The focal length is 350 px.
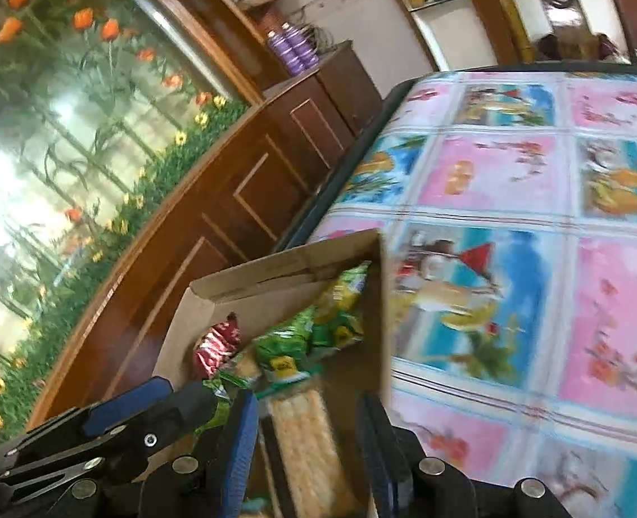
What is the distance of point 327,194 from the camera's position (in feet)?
1.327

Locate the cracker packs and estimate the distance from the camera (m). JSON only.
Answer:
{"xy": [310, 450], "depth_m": 0.175}

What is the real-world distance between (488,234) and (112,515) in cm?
27.9

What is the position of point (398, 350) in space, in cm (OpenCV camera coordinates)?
(5.5, 6.1, 22.4)

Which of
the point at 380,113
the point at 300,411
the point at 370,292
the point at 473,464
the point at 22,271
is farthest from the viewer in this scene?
the point at 22,271

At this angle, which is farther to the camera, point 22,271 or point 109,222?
point 109,222

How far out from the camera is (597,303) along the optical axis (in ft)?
0.535

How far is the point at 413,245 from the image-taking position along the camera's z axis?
28.1 centimetres

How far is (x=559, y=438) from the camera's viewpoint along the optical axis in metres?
0.129

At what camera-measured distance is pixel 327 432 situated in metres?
0.180

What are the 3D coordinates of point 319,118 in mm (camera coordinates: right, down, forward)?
(9, -581, 1345)

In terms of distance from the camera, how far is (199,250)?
1019 mm

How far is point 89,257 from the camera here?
80.3 cm

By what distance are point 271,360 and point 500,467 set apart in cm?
15.9

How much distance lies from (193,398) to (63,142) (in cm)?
102.3

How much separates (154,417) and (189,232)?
0.944 m

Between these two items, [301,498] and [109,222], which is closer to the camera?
[301,498]

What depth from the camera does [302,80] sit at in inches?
48.67
